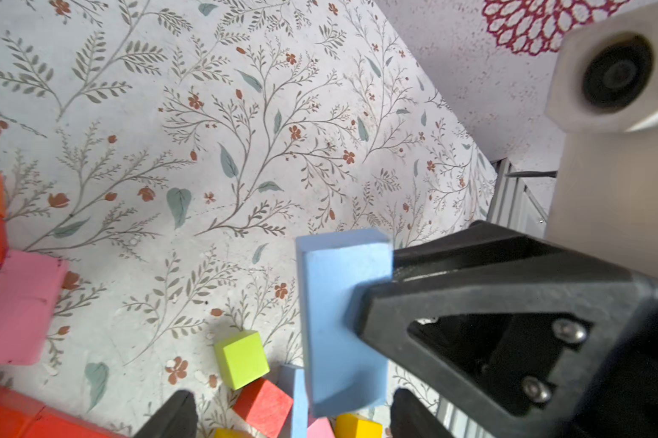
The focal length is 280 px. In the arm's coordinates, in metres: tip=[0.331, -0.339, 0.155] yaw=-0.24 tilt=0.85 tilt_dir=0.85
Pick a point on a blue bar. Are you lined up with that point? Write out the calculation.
Blue bar: at (335, 308)
Where the gripper would land, going straight down: (211, 359)
Gap right in the image ≈ 0.005 m
Gap up in the image ≈ 0.028 m
Image right, in the arm's axes = (cos(yaw), sin(yaw)) = (cos(-0.24), sin(-0.24)) = (0.971, -0.238)
Image up, in the arm's axes = (-sin(yaw), cos(yaw)) = (0.238, 0.971)
Move = gap right × image right + gap up × image up = 0.005 × (0.971, -0.238) + 0.028 × (0.238, 0.971) = (0.012, 0.026) m
Target = tip + move = (0.331, -0.339) + (0.012, 0.026) = (0.343, -0.313) m
Length of the move = √(0.012² + 0.026²) = 0.029 m
Lined up (within 0.02 m)? 0.029 ≥ 0.02, so no
